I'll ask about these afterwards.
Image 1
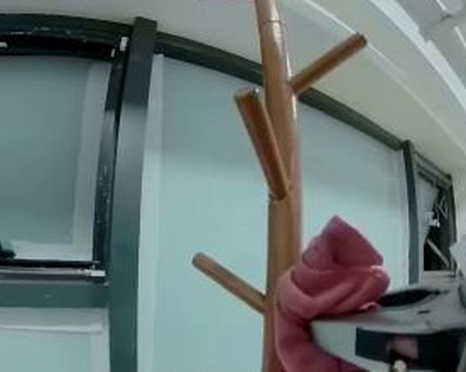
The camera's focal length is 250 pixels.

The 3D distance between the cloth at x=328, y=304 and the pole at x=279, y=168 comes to 11 centimeters.
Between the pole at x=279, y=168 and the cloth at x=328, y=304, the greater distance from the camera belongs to the pole.
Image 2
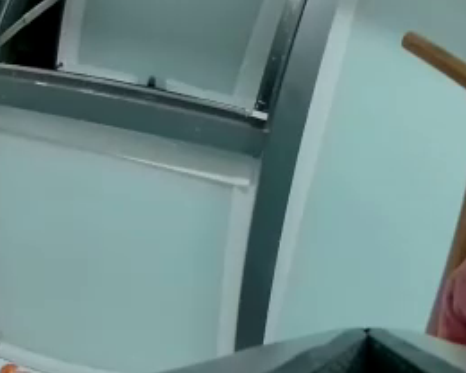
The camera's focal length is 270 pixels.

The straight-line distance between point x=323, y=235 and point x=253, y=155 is 29 centimeters.
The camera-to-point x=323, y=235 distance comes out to 69 centimeters.
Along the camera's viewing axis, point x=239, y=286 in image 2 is 71 centimeters out.
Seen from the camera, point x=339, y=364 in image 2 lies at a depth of 8 centimeters.
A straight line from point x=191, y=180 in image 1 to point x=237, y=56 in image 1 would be 50 centimeters long.
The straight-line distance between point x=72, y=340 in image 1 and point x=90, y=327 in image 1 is 6 centimeters.
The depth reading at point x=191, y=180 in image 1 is 76 centimeters.
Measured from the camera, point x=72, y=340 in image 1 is 45 centimeters away.
